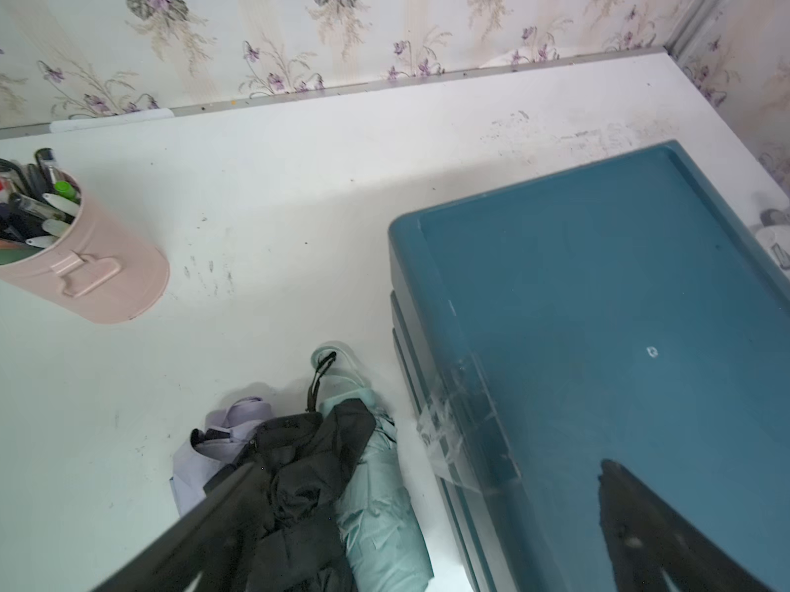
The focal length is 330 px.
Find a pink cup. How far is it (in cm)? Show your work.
Position in the image: (102, 272)
Opposite edges: (58, 304), (102, 207)
Size in pixels = sqrt((102 - 58)^2 + (304 - 207)^2) = 107 px
True size: about 8.9 cm
Depth = focal length * true size / size in pixels = 330 * 8.9 / 107 = 27.4 cm
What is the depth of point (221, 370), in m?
0.341
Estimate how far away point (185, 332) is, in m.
0.352
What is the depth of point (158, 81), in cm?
45.9
